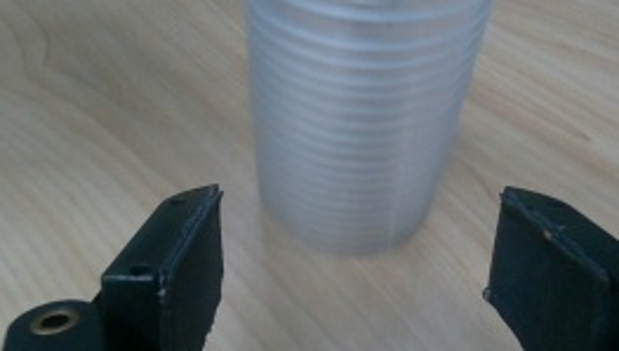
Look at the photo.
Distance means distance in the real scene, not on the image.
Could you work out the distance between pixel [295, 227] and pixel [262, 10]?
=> Somewhere around 7.6 cm.
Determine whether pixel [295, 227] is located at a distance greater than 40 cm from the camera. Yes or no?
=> No
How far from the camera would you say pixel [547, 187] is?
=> I'd estimate 21.5 cm.
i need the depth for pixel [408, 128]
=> 14.2 cm from the camera.
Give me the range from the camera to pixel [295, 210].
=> The depth is 17.0 cm.
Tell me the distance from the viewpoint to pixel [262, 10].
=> Looks like 12.9 cm.
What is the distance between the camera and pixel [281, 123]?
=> Pixel [281, 123] sits about 14.6 cm away.
